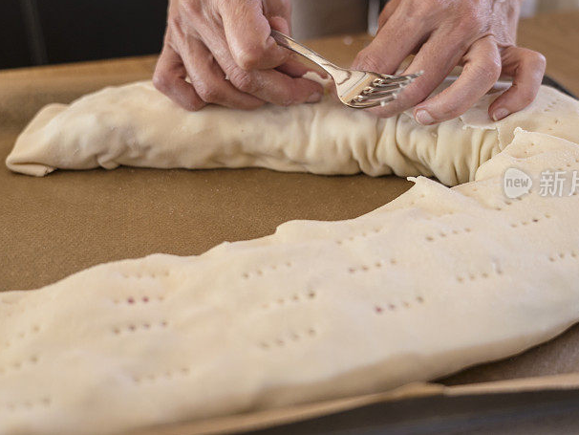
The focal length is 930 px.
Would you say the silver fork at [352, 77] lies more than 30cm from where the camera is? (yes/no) Yes.
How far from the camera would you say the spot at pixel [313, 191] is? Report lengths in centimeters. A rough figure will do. 61cm, roughly.
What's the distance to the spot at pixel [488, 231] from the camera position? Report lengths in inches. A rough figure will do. Close to 19in.
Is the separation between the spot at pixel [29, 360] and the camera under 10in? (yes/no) No.
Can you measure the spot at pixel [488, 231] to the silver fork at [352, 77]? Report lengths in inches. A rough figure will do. Close to 6in.
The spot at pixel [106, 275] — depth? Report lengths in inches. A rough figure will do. Roughly 18in.
